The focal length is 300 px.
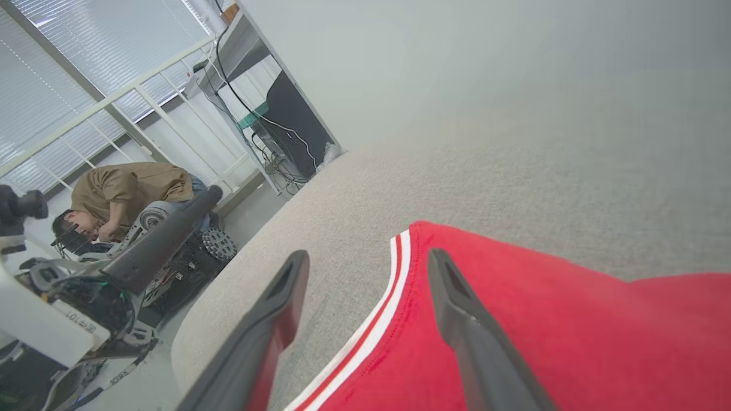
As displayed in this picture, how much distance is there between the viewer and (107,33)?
231.3cm

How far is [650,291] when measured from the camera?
0.402 ft

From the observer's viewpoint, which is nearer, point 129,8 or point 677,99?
point 677,99

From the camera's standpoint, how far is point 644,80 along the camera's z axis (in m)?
0.259

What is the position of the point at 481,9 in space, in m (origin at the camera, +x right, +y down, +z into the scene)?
(0.217, -0.368, 0.579)

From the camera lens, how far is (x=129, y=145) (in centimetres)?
251.1

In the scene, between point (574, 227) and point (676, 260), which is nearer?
point (676, 260)

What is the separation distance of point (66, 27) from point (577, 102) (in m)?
3.245

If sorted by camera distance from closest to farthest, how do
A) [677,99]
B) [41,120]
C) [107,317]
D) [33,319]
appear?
[33,319] → [107,317] → [677,99] → [41,120]

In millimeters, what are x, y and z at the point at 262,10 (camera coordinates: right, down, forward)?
(-297, -560, 883)

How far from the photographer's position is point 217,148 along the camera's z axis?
2.822 metres

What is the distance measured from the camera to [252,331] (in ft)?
0.225

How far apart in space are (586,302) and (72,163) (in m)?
3.219

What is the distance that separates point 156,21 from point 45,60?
2.742 feet

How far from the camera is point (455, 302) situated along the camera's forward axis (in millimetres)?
80

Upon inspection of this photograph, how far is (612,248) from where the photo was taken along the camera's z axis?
152 millimetres

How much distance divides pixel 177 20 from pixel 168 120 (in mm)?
790

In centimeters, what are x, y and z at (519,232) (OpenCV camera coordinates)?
(10.2, 1.8, 19.4)

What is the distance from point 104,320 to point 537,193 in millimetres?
281

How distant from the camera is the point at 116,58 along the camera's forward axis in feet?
7.839

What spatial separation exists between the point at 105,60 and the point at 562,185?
3284mm

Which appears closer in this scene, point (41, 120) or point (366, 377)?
point (366, 377)

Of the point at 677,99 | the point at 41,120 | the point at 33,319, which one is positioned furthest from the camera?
the point at 41,120
